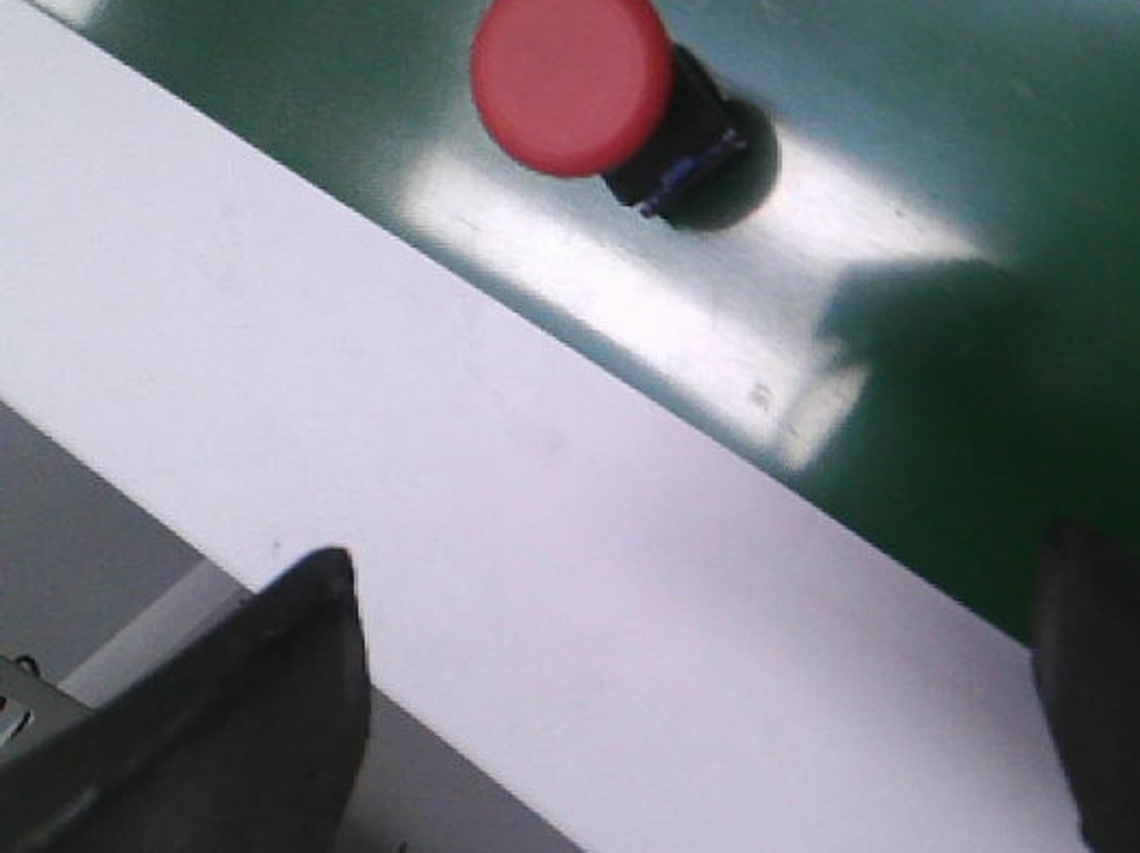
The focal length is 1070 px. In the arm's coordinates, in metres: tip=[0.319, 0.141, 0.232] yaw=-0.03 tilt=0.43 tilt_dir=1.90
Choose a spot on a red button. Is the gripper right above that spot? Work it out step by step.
Red button: at (572, 48)
Going straight down, the gripper lands at: (807, 481)
Gap right in the picture ~ -0.033 m
Gap up in the picture ~ 0.083 m
Picture right, in the arm's axes = (cos(yaw), sin(yaw)) = (cos(-0.03), sin(-0.03)) = (1.000, -0.030)
Picture up, in the arm's axes = (-sin(yaw), cos(yaw)) = (0.030, 1.000)
Move = gap right * picture right + gap up * picture up = -0.033 * (1.000, -0.030) + 0.083 * (0.030, 1.000) = (-0.031, 0.084) m
New position = tip + move = (0.319, 0.141) + (-0.031, 0.084) = (0.288, 0.225) m
Length of the move = sqrt((-0.031)**2 + 0.084**2) = 0.090 m
Lined up (within 0.02 m)? 0.090 >= 0.02, so no
